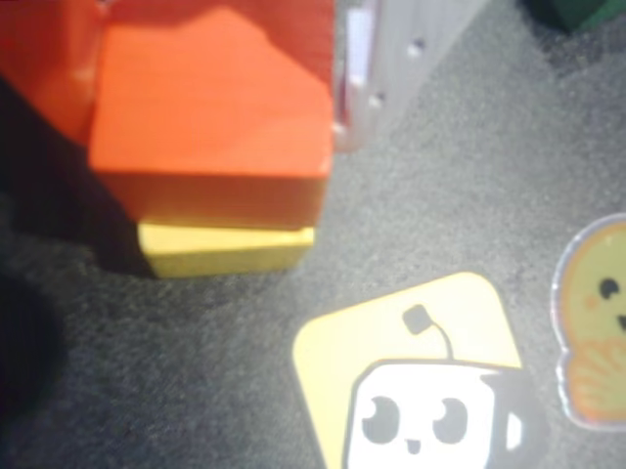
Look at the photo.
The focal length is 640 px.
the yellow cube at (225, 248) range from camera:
9.5 centimeters
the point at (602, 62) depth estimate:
13.0 centimeters
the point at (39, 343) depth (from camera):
10.3 centimeters
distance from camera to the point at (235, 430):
10.4 centimeters
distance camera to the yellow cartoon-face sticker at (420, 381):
11.1 centimeters
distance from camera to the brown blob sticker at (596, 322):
11.6 centimeters
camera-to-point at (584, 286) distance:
11.8 centimeters
